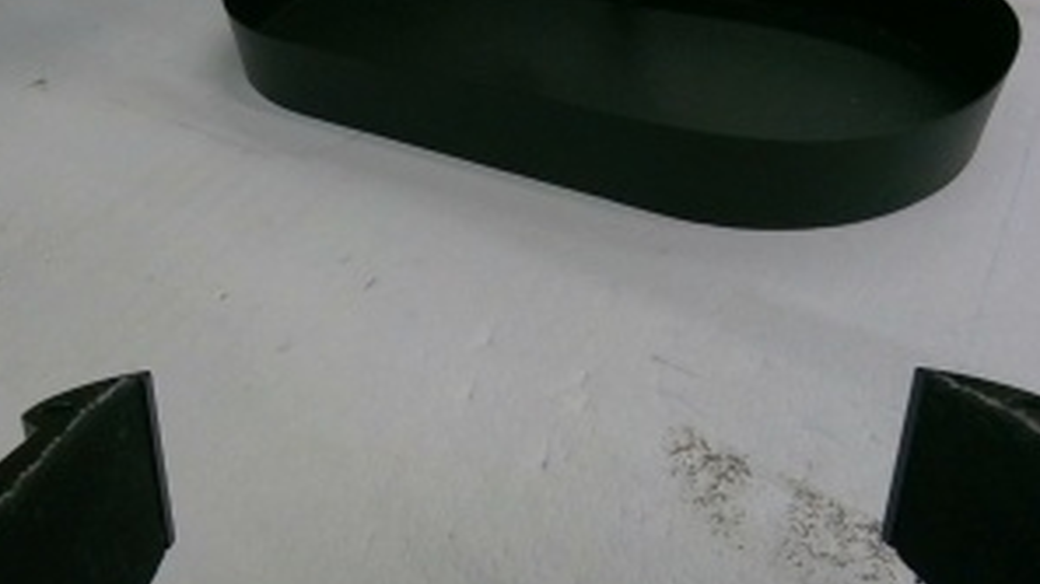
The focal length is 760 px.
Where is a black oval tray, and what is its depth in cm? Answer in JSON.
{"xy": [730, 89], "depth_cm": 27.4}
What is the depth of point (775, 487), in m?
0.163
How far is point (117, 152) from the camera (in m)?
0.289
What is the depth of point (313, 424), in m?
0.188
